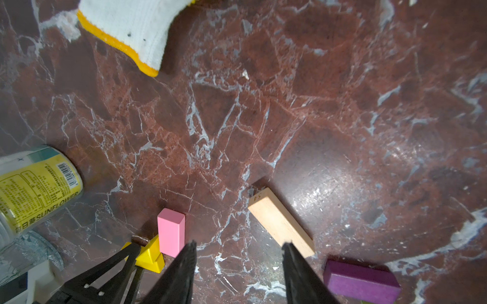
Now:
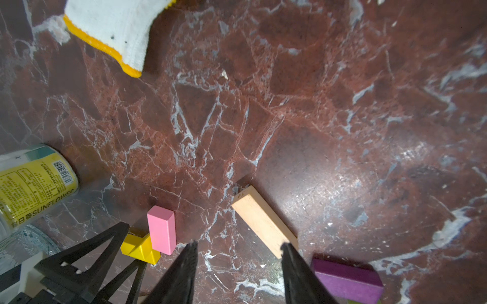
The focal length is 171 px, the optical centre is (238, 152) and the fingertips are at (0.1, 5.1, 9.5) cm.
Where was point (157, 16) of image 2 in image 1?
[178, 14]
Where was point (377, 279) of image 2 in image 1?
[393, 280]
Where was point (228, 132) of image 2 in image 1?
[246, 133]
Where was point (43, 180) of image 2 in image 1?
[47, 183]
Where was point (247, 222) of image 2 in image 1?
[263, 224]
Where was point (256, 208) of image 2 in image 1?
[273, 210]
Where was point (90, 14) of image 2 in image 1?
[107, 10]
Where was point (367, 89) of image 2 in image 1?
[393, 91]
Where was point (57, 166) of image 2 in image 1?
[62, 168]
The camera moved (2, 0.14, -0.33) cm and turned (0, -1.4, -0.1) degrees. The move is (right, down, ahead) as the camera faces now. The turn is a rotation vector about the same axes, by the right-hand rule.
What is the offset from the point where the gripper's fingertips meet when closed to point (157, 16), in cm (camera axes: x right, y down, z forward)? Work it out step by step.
In image 1: (178, 14)
Lens distortion: small
With the camera's turn undone = (178, 14) rotated by (0, 1.4, 0.1) degrees = (183, 15)
Parallax in x = 183 - 157 = 26 px
Pixels from centre = 183 - 238 = -55 px
Depth = (focal length × move right - pixels from centre × move ahead) / parallax = (171 × 2 - (-55) × (-0.33)) / 26 = (342 - 18.15) / 26 = 323.85 / 26 = 12.5 cm
Right of the camera ≈ -5.9 cm
Down from the camera ≈ -9.2 cm
Offset = (right, down, depth) - fingertips = (-5.9, -9.2, 12.5) - (0.1, 5.1, 9.5) = (-6.0, -14.3, 3.0) cm
Would the fingertips close on that exact spot? no
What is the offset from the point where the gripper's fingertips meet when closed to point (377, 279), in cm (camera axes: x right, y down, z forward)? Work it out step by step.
In image 1: (393, 280)
Lens distortion: small
With the camera's turn undone = (393, 280) rotated by (0, 1.4, 0.1) degrees = (401, 283)
Parallax in x = 401 - 377 = 24 px
Pixels from centre = 401 - 238 = 163 px
Depth = (focal length × move right - pixels from centre × move ahead) / parallax = (171 × 2 - 163 × (-0.33)) / 24 = (342 - (-53.79)) / 24 = 395.79 / 24 = 16.5 cm
Right of the camera ≈ 13.4 cm
Down from the camera ≈ 11.5 cm
Offset = (right, down, depth) - fingertips = (13.4, 11.5, 16.5) - (0.1, 5.1, 9.5) = (13.3, 6.4, 7.0) cm
Would the fingertips close on that exact spot? no
